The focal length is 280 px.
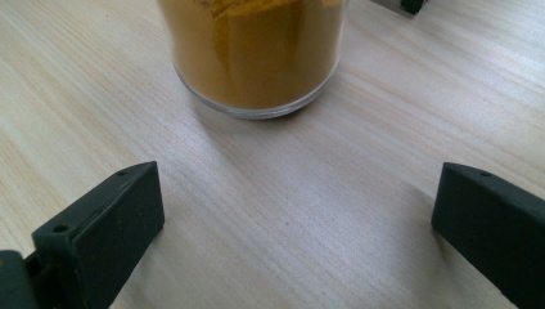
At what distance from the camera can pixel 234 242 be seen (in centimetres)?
10.7

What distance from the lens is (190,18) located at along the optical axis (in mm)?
91

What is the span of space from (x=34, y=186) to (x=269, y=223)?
100 millimetres

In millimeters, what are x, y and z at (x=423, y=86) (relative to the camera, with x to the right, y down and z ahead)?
(81, -37, 148)

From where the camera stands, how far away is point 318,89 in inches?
5.19

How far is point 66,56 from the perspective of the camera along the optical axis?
0.152m

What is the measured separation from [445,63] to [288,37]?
11.0 centimetres

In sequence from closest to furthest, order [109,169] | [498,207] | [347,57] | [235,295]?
[498,207] → [235,295] → [109,169] → [347,57]

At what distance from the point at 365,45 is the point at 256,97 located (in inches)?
3.37

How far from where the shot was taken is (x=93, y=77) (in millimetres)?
145

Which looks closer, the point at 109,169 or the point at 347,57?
the point at 109,169

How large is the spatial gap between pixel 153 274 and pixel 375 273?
8.2 cm

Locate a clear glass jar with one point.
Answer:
(255, 52)

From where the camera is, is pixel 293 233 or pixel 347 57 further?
pixel 347 57

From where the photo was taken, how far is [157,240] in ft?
0.350

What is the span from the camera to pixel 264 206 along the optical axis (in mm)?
114

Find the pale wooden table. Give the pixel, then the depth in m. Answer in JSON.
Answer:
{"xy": [283, 193], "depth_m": 0.117}

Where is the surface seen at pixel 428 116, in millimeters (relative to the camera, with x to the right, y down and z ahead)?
(79, -19, 139)

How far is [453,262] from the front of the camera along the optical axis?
0.106 m
